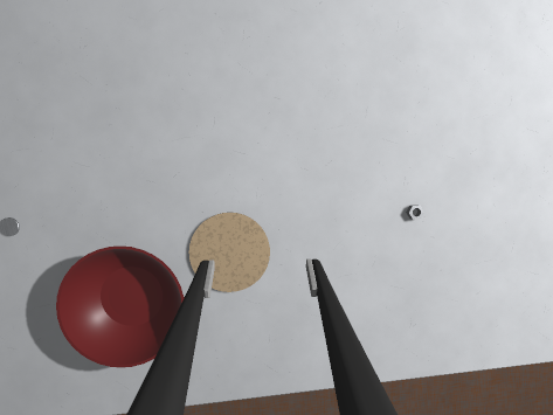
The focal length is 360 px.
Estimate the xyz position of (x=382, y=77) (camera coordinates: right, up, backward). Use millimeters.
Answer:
(122, 149, -423)

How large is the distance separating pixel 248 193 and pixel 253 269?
8.9 cm

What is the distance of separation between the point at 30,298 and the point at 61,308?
0.07 meters

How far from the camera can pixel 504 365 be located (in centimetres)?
46.6

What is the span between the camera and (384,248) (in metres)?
0.44

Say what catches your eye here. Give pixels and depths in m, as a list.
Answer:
- nut (419, 212): 0.435 m
- coin (8, 227): 0.389 m
- coaster (230, 250): 0.414 m
- bowl (118, 305): 0.405 m

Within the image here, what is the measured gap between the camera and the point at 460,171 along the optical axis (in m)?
0.44

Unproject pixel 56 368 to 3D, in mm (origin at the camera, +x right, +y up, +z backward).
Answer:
(-255, -187, -407)

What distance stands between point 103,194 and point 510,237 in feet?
1.60

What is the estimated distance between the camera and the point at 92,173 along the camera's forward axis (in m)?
0.40

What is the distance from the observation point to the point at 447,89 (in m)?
0.43

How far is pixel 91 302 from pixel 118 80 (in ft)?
0.81

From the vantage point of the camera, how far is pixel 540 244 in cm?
45.9

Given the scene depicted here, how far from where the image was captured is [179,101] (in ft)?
1.31

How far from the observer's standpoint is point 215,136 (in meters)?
0.41
